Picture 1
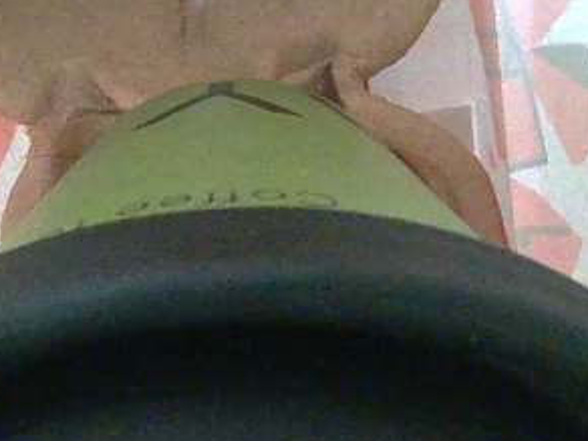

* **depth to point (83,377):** 6 cm.
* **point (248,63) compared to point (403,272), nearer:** Point (403,272).
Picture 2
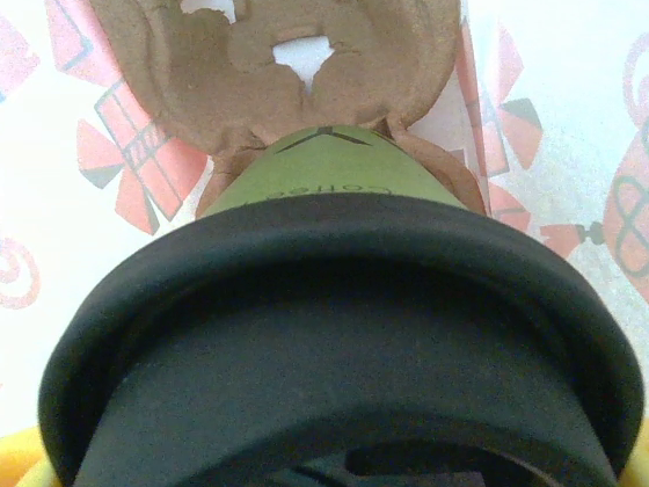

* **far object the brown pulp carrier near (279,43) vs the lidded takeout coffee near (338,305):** The brown pulp carrier.
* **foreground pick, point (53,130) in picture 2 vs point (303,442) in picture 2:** Point (303,442) in picture 2.
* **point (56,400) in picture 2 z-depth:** 7 cm.
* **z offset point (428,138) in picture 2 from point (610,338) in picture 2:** 13 cm.
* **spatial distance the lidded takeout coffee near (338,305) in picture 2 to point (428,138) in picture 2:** 16 cm.
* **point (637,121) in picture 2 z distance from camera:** 20 cm.
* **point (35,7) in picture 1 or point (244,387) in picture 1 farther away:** Point (35,7) in picture 1.
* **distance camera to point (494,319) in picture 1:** 6 cm.
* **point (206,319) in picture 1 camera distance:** 6 cm.
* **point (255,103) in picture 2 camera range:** 19 cm.
